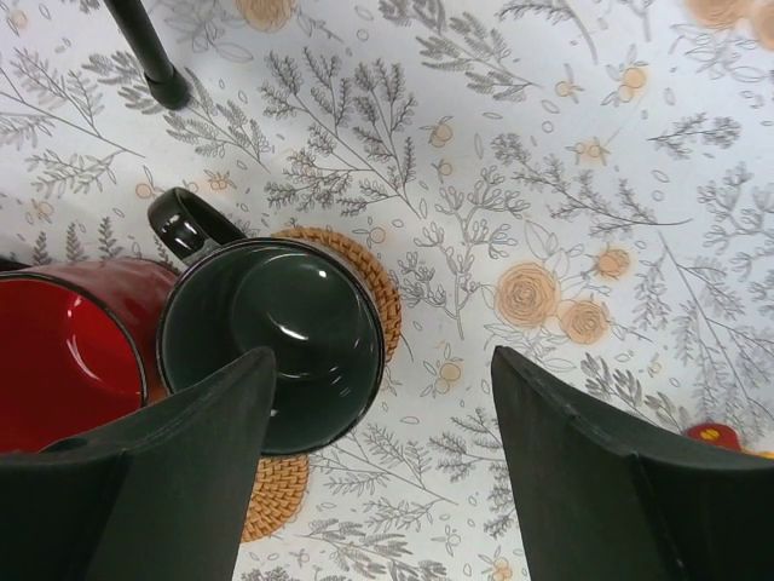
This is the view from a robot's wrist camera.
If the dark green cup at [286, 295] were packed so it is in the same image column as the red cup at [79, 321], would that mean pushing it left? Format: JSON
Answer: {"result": "yes"}
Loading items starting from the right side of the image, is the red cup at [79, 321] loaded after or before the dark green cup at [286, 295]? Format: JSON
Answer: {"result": "after"}
